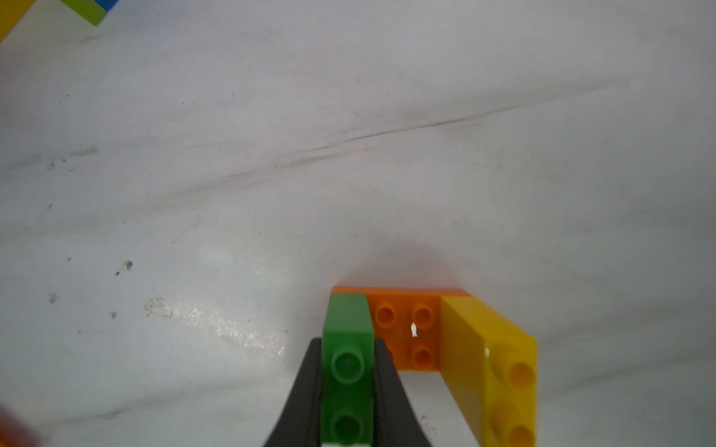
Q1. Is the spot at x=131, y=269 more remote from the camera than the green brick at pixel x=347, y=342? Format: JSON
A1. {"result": true}

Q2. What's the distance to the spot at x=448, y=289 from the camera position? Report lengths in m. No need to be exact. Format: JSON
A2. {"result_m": 0.13}

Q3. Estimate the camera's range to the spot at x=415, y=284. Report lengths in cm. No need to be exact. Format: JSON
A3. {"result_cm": 12}

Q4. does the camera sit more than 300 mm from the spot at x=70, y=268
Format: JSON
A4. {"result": false}

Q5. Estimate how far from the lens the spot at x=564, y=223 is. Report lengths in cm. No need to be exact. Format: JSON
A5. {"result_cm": 13}

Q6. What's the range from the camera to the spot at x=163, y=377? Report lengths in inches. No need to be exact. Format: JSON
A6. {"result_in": 5}

